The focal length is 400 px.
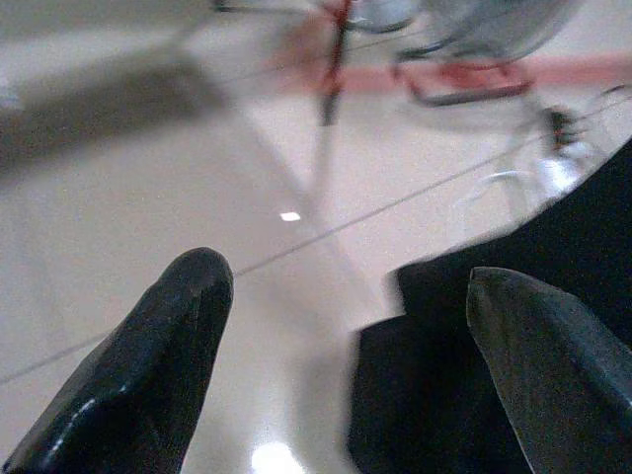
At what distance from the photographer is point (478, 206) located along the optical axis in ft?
3.129

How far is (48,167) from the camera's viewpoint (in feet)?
2.833

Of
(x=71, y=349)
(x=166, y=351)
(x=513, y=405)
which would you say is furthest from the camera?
(x=71, y=349)

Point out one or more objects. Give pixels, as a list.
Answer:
- black cloth [444,394]

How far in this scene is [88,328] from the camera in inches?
27.88

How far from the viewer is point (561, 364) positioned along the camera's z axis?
0.066m

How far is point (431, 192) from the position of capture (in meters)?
0.954

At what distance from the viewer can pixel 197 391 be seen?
0.079 m

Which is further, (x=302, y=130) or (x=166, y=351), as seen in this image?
(x=302, y=130)

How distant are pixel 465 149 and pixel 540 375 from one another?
105.2 centimetres

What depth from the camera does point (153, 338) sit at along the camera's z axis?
0.208 feet

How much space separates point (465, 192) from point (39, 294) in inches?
35.90

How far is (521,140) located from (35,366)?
119.7 centimetres

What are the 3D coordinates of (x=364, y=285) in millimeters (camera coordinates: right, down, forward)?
(92, 101, 824)

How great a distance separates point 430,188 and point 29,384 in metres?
0.866

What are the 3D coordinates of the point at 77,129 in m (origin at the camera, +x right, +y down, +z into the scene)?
(-0.542, -0.238, 0.907)

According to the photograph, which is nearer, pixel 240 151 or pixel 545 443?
pixel 545 443

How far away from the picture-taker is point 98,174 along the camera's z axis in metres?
0.865
